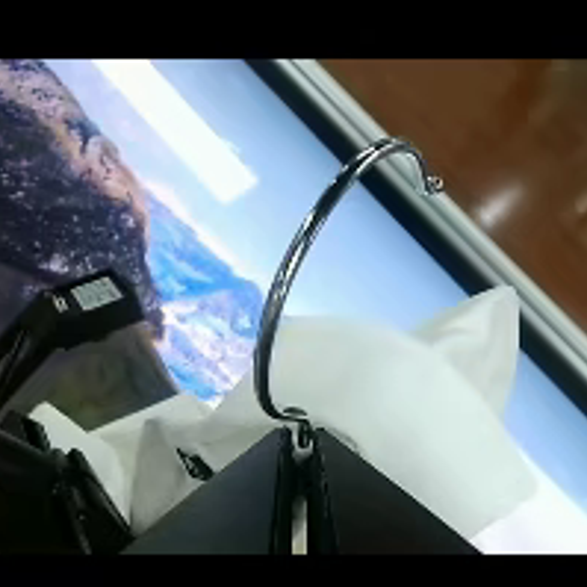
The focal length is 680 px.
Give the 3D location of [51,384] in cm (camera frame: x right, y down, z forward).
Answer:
(-21.6, 8.1, 58.9)

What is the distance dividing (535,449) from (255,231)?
41.1cm

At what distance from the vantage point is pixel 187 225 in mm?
764

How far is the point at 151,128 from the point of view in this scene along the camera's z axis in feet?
2.71

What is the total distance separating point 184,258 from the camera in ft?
2.42

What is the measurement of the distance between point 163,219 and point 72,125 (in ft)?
0.51

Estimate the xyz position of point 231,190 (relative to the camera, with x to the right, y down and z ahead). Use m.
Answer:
(-0.075, -0.124, 0.822)

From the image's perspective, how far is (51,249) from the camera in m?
0.67

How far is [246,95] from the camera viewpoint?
93.1cm

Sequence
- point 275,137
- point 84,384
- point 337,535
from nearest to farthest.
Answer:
point 337,535
point 84,384
point 275,137

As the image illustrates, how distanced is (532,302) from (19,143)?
25.38 inches

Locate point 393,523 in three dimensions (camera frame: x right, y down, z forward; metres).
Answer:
(0.017, 0.039, 0.115)

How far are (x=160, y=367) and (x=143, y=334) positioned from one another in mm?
38

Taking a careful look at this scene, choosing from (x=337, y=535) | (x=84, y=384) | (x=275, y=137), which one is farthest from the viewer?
(x=275, y=137)

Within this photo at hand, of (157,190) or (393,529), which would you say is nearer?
(393,529)

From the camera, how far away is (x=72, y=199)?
2.357 ft

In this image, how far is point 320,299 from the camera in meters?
0.79

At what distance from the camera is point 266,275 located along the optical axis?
770 mm

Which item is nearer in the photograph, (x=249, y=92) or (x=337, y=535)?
(x=337, y=535)

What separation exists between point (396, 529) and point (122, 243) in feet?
2.10

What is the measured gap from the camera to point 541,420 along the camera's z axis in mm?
815

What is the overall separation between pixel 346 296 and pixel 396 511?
0.69 meters

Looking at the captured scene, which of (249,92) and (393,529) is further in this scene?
(249,92)
